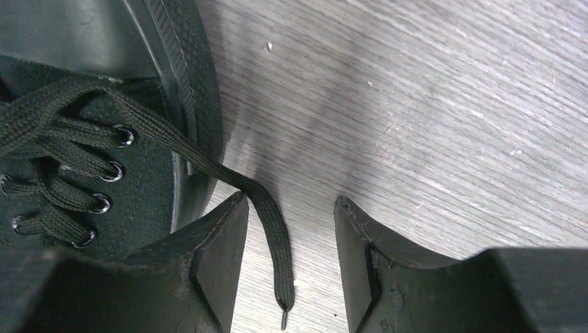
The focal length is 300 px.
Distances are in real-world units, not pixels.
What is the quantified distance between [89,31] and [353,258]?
103 mm

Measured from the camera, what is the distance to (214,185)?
0.488 feet

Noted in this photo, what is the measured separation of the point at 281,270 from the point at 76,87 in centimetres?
13.2

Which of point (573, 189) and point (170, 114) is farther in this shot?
point (573, 189)

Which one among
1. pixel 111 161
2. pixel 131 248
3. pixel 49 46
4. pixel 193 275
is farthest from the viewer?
pixel 131 248

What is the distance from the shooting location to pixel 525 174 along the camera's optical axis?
0.448 feet

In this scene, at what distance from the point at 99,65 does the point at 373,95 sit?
0.100m

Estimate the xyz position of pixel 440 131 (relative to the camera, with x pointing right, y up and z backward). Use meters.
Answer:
(0.064, 0.016, -0.132)

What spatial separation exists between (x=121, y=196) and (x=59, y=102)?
0.040m

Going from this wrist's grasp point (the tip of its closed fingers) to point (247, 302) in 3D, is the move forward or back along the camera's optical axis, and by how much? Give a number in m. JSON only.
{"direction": "forward", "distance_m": 0.039}

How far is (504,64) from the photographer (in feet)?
0.388

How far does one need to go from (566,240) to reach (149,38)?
8.05 inches

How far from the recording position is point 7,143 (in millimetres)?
99

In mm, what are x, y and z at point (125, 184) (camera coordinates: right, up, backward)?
(-65, -6, -114)

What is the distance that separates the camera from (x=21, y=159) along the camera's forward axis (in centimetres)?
10.4

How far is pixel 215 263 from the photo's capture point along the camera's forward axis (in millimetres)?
85

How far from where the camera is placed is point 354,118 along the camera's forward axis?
133mm

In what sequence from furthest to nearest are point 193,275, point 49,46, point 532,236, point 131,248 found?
point 532,236 > point 131,248 > point 49,46 > point 193,275

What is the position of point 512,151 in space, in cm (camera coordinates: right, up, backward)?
(9.7, 0.7, -13.3)

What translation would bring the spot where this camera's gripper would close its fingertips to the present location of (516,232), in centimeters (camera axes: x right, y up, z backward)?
(11.4, -1.6, 0.0)

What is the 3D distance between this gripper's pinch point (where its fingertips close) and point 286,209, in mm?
8

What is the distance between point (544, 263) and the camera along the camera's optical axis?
0.034m

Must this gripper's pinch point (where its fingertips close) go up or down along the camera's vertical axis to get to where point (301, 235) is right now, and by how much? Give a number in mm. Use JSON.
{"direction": "down", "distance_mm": 20}

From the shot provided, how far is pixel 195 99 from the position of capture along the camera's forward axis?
0.107 metres

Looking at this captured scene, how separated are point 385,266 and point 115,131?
0.094 meters

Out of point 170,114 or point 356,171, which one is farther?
point 356,171

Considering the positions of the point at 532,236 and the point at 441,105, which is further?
the point at 532,236
